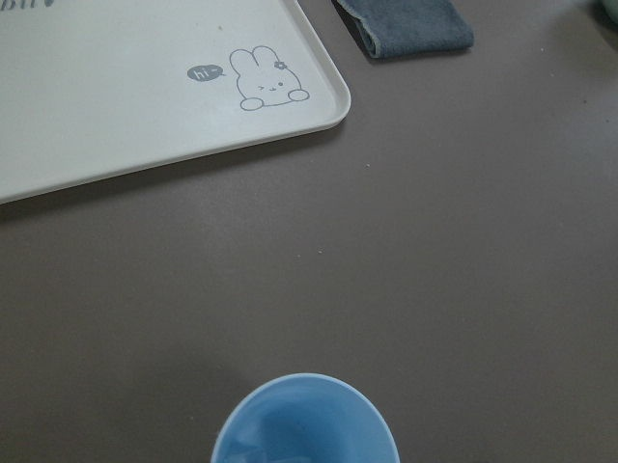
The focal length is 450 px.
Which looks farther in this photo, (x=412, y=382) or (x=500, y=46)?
(x=500, y=46)

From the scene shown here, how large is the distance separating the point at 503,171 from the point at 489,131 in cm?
4.4

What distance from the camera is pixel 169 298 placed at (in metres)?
0.291

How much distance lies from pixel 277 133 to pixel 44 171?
165 millimetres

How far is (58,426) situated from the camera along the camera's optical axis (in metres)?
0.242

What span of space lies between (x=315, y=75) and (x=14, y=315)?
0.288 metres

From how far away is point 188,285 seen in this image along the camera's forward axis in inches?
11.74

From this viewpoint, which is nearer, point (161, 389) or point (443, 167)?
point (161, 389)

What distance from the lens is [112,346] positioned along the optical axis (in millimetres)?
267

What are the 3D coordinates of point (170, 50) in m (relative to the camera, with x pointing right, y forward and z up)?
(-0.115, 0.370, 0.151)

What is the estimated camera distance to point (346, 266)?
1.091 ft

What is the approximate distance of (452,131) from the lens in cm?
41.8

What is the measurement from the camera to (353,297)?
32.4 centimetres

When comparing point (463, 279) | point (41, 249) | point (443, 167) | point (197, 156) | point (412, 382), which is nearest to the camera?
point (41, 249)

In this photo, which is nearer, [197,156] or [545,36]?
[197,156]

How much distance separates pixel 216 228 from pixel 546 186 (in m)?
0.306

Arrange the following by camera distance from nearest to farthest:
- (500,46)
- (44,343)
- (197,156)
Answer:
(44,343) → (197,156) → (500,46)

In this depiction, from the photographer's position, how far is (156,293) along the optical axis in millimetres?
291

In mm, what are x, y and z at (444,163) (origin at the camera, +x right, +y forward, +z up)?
(120, 399, 63)

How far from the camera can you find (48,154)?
302mm

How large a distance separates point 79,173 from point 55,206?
0.090 ft

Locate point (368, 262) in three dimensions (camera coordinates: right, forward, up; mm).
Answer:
(44, 338, -22)

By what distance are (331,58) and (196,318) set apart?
0.875 feet
